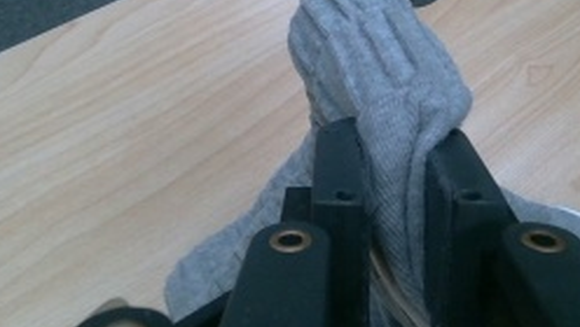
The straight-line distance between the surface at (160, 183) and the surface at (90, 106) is 2.4 inches.
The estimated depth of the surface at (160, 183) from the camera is 9.7 inches.
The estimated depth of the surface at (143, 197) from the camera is 9.6 inches.
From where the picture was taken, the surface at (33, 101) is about 10.7 inches away.
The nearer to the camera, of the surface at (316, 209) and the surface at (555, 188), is the surface at (316, 209).
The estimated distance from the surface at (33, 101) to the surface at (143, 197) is 3.3 inches.
